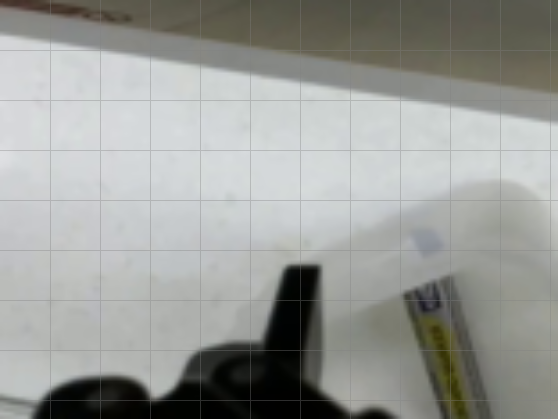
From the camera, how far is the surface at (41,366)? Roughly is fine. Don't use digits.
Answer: thirty-six centimetres
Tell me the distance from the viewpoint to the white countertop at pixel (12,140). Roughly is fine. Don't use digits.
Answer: thirty-two centimetres
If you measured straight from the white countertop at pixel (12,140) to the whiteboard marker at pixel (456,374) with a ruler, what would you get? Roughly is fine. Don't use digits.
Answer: nineteen centimetres
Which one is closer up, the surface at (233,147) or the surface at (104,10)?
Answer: the surface at (233,147)
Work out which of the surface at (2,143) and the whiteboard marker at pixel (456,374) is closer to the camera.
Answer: the whiteboard marker at pixel (456,374)
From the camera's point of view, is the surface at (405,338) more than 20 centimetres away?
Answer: yes
